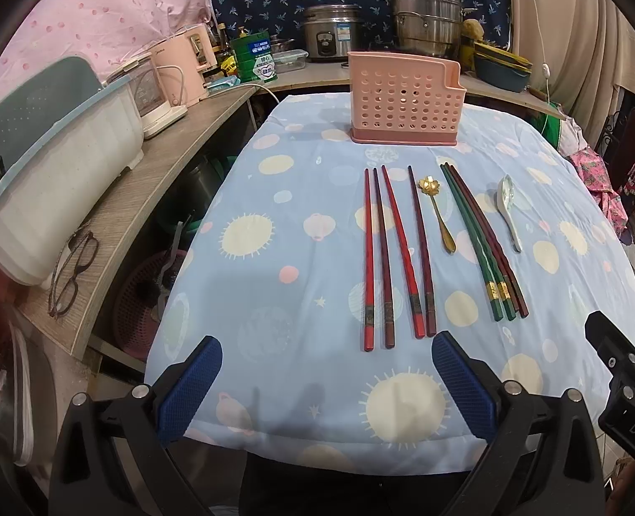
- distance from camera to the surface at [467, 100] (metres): 0.605
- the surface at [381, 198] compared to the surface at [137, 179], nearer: surface at [381, 198]
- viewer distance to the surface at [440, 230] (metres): 0.257
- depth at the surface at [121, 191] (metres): 0.331
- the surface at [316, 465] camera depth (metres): 0.155
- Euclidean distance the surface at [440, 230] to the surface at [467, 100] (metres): 0.684
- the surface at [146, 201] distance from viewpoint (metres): 0.288
